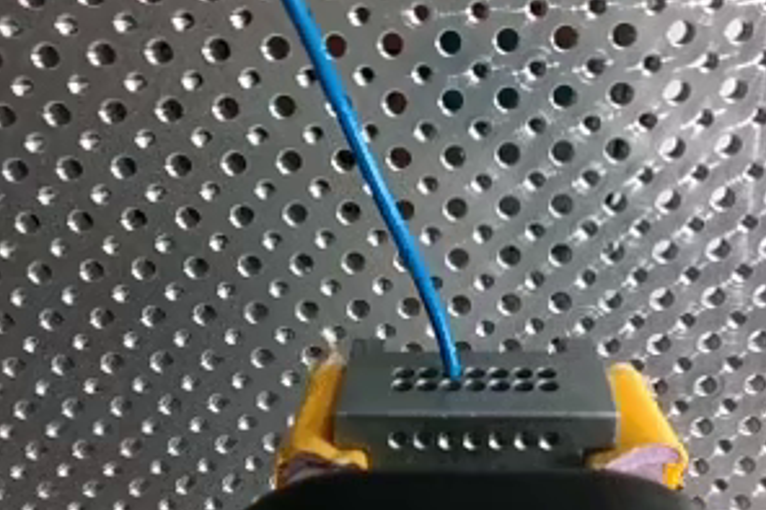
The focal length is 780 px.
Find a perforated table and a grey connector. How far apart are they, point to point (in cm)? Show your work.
Perforated table: at (751, 205), depth ≈ 29.5 cm
Grey connector: at (474, 394), depth ≈ 11.6 cm
Offset across the image ≈ 11.6 cm
Depth offset = 29.5 − 11.6 = 17.9 cm
Straight-line distance = √(offset across the image² + depth offset²) = √(11.6² + 17.9²) = 21.3 cm
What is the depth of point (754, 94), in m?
0.280
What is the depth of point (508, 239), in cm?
29.9
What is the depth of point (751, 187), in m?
0.292
